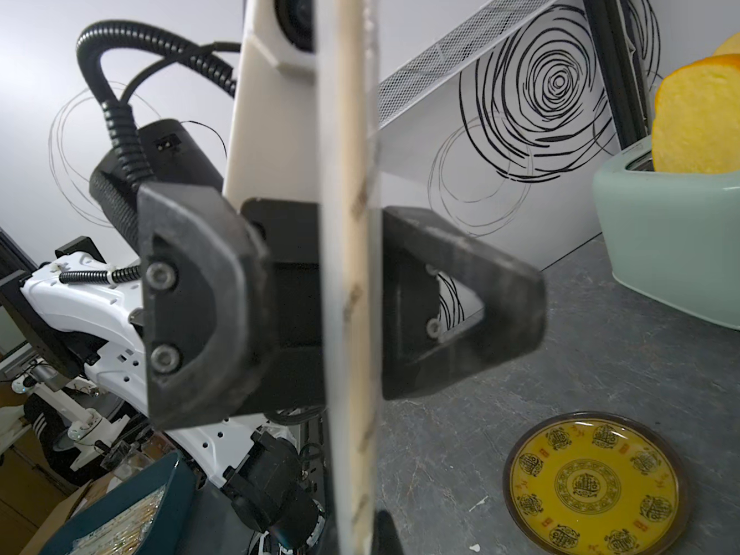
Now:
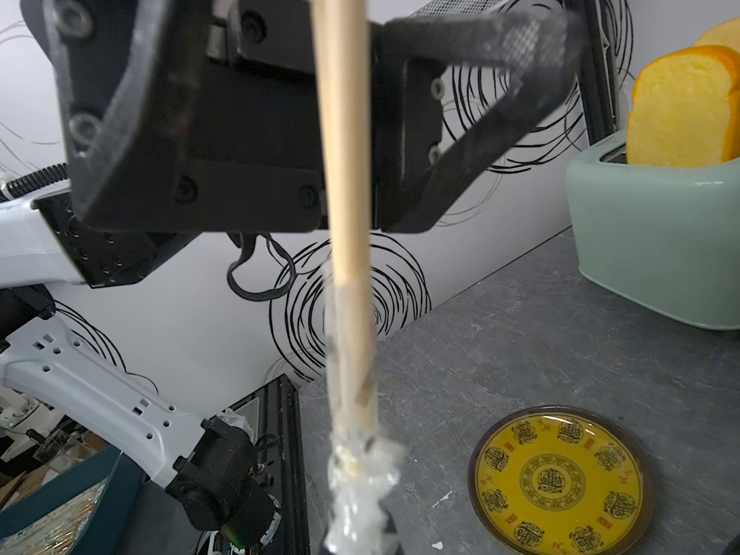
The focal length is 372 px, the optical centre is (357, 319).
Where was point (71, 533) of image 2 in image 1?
[136, 535]
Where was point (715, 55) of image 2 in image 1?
[734, 64]
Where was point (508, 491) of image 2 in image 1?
[543, 495]
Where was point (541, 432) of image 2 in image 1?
[576, 438]
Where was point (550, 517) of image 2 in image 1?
[586, 520]
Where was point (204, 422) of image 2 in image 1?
[254, 435]
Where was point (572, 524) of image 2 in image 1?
[607, 527]
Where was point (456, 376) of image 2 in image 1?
[490, 384]
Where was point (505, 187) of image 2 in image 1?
[534, 195]
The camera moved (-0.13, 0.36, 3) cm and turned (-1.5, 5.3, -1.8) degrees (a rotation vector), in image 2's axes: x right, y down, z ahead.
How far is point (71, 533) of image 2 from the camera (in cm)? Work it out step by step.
In image 1: (136, 535)
Lens distortion: small, but non-square pixels can throw off triangulation
Estimated depth: about 59.8 cm
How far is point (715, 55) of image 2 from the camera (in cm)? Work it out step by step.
In image 1: (734, 64)
Lens distortion: small, but non-square pixels can throw off triangulation
Estimated depth: about 30.8 cm
